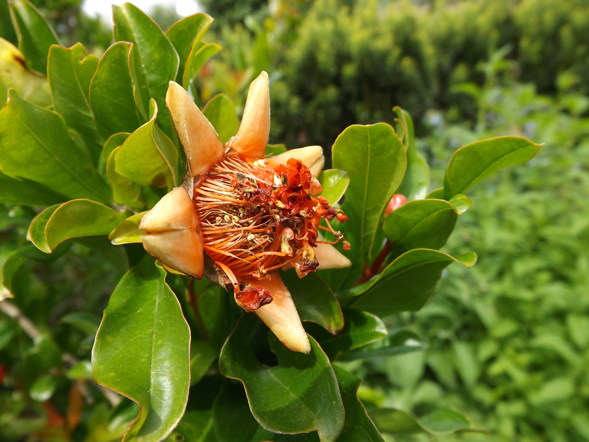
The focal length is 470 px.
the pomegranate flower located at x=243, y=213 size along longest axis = 5.0 cm.
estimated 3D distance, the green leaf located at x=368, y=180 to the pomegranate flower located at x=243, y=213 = 2.5 cm.
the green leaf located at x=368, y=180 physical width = 1.3 cm.
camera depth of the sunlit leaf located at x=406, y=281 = 9.2 cm.
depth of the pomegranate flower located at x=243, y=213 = 7.9 cm.
